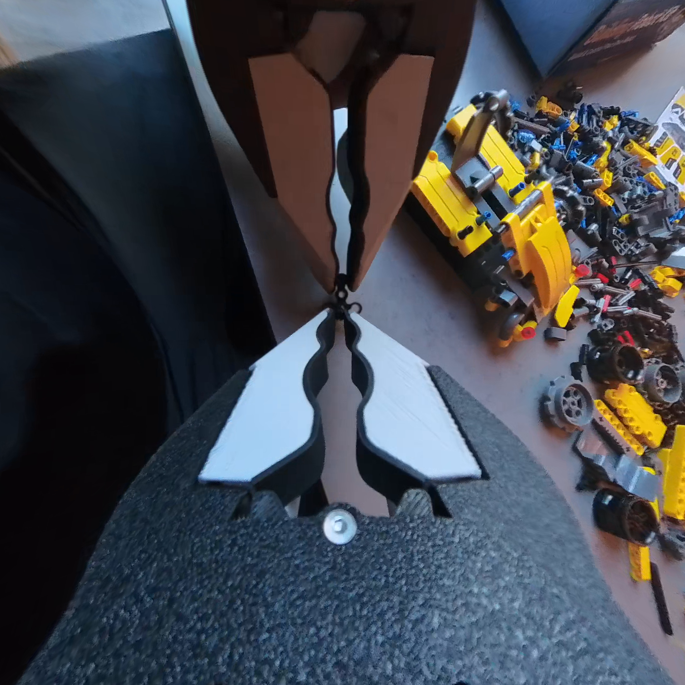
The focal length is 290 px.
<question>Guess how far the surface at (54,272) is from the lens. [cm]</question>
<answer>16.9cm</answer>
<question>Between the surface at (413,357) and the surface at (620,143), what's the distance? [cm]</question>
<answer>34.7cm</answer>
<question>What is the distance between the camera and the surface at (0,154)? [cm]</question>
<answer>21.1cm</answer>
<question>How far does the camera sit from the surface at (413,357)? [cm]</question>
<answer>10.2cm</answer>
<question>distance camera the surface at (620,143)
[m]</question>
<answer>0.269m</answer>
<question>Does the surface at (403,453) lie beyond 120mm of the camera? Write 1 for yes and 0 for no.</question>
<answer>0</answer>
